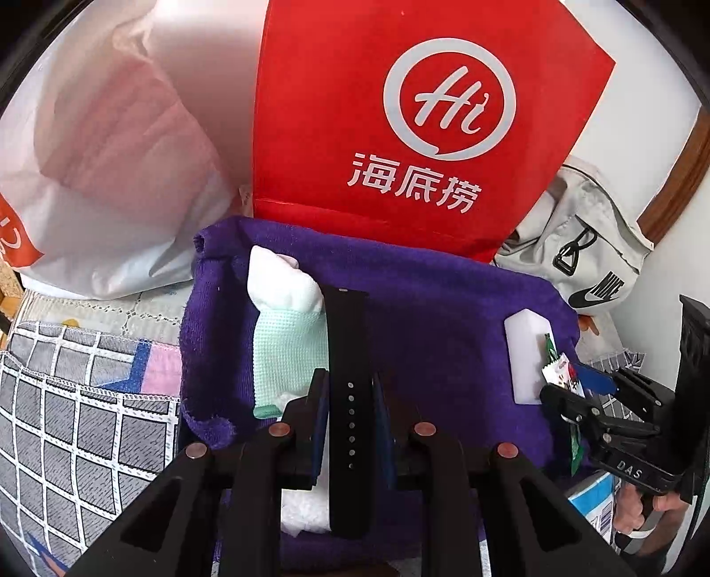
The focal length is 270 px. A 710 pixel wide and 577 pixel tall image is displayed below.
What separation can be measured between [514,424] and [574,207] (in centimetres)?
22.2

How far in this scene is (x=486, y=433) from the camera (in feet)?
0.577

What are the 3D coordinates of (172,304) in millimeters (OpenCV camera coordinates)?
(-132, -3, 172)

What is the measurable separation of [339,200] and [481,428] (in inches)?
7.88

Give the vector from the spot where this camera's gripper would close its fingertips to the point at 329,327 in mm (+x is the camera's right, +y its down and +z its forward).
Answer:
(-10, -25, 6)

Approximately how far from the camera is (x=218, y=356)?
0.447 ft

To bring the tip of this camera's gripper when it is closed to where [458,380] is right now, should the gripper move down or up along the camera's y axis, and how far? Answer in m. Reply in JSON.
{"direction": "down", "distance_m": 0.021}

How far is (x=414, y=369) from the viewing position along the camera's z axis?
0.192 metres

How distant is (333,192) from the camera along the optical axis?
17.7 centimetres

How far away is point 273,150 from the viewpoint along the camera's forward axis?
148 mm

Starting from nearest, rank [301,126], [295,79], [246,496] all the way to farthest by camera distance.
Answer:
[246,496], [295,79], [301,126]

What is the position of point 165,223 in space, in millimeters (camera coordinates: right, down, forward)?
(-115, -53, 135)

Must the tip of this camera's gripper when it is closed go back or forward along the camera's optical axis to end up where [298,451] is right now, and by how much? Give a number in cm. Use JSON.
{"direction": "back", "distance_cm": 5.8}

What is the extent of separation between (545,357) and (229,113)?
13.91 inches

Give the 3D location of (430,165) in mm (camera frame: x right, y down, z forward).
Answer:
(52, -94, 156)

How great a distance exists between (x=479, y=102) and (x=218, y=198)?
18.8cm

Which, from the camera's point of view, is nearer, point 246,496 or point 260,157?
point 246,496

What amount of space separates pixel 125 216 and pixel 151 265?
0.148 feet

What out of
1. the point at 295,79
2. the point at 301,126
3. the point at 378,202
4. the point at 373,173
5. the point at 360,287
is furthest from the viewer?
the point at 360,287

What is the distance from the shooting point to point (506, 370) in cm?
21.0

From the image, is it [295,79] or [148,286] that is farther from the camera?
[148,286]

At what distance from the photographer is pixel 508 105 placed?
4.43 inches

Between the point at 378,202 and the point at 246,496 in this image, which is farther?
the point at 378,202

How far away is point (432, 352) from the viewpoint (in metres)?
0.203

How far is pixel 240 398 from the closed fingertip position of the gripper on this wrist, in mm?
64

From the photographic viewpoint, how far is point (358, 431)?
0.105 meters

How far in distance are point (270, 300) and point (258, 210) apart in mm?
92
